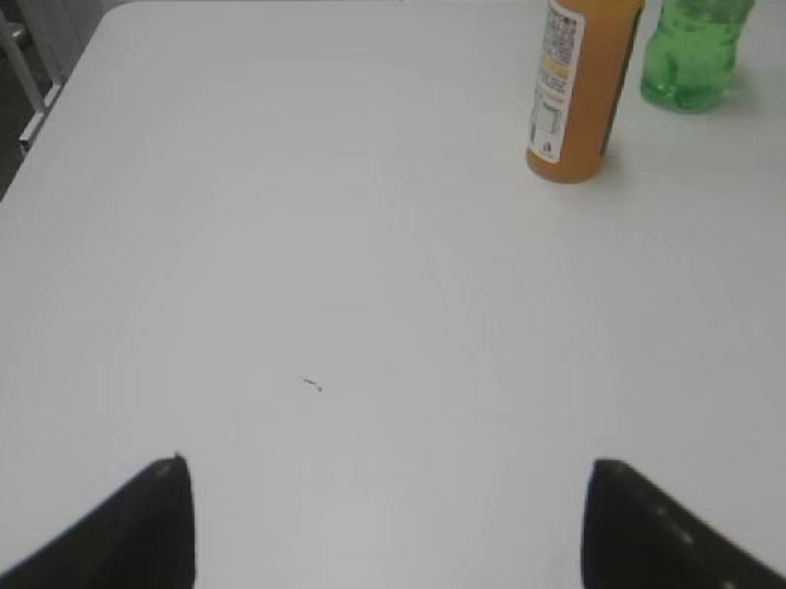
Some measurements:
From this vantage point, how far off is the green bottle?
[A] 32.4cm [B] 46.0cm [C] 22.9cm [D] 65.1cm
B
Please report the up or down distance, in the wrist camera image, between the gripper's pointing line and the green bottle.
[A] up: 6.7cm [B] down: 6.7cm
A
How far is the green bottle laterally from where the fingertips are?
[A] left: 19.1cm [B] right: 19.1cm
B
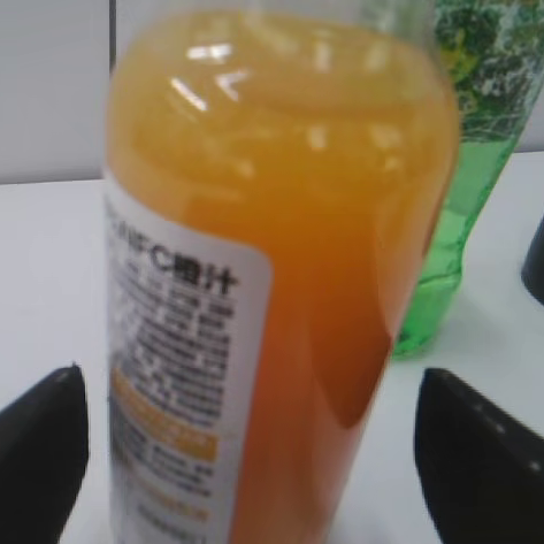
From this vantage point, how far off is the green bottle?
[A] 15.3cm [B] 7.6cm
A
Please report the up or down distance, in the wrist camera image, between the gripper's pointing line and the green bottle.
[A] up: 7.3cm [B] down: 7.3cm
A
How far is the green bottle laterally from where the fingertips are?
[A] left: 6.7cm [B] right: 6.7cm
B
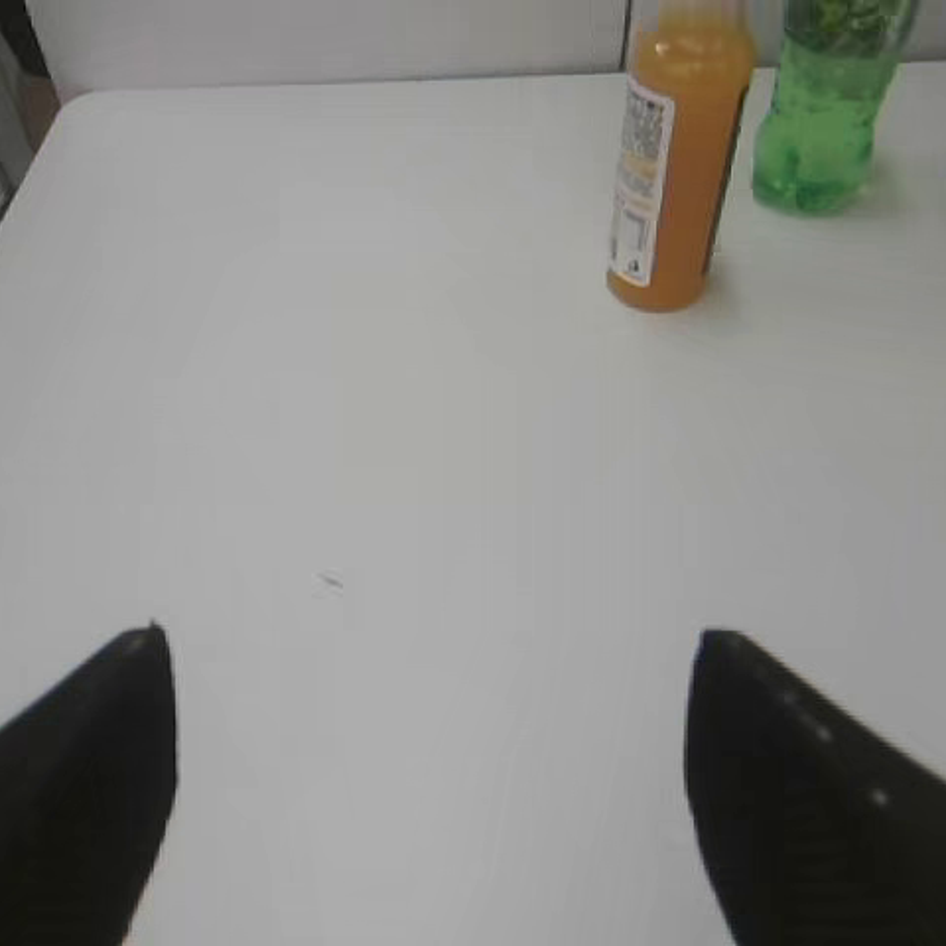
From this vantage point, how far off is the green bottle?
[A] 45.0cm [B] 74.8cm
A
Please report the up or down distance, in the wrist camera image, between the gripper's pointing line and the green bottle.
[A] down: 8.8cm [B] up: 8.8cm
B
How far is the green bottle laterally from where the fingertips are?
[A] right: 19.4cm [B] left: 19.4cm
A
